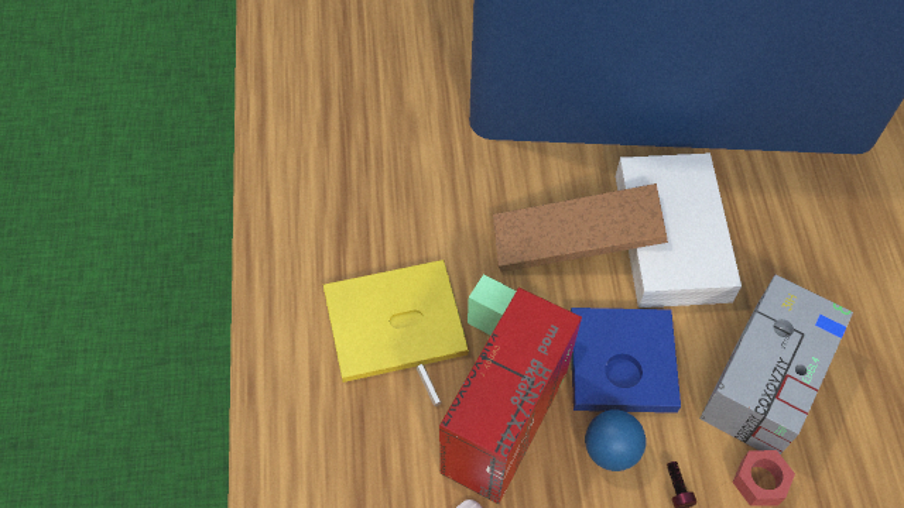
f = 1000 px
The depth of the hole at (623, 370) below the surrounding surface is 0.9 centimeters.
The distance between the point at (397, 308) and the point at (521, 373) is 14.6 centimeters.
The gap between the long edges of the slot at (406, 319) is 1.2 centimeters.
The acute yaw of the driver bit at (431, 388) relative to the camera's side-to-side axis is 65°.
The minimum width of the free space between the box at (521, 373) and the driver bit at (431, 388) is 2.2 centimeters.
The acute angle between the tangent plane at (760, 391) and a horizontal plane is 0°.
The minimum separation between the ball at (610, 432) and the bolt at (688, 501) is 1.9 centimeters.
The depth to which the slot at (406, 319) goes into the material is 0.3 centimeters.
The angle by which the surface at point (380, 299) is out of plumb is 90°.
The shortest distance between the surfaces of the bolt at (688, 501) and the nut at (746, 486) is 3.0 centimeters.
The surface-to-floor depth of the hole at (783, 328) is 0.7 centimeters.
